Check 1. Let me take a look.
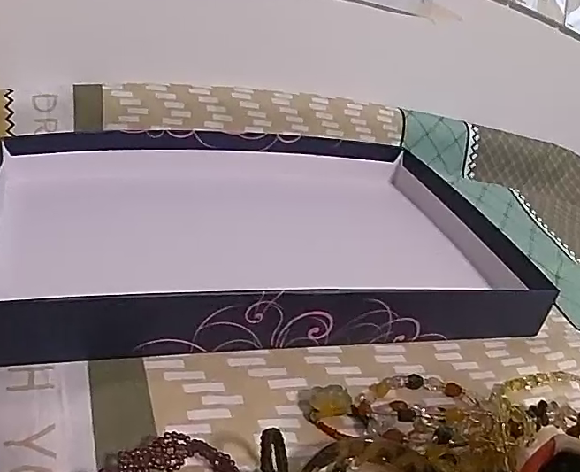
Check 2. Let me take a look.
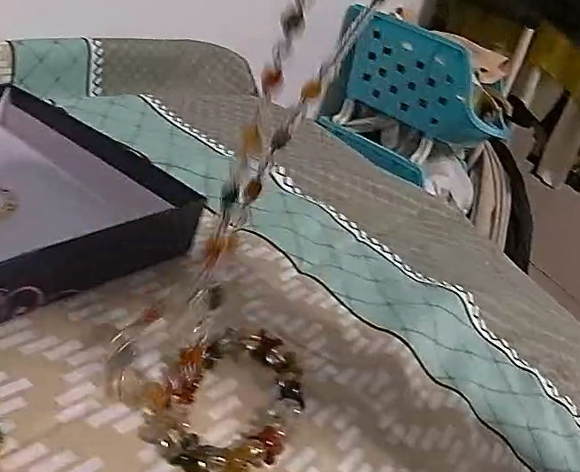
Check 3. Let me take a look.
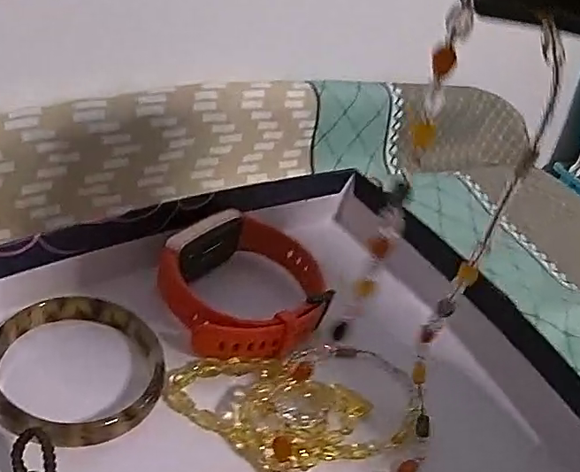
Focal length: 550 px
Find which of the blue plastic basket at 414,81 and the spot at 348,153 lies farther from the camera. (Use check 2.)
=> the blue plastic basket at 414,81
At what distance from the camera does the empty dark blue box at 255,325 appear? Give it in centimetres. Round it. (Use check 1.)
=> roughly 22 centimetres
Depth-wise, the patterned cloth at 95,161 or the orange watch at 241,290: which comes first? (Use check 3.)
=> the orange watch
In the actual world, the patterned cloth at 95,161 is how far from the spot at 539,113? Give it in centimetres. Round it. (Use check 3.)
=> roughly 65 centimetres
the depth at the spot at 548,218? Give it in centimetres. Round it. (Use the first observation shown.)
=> roughly 48 centimetres
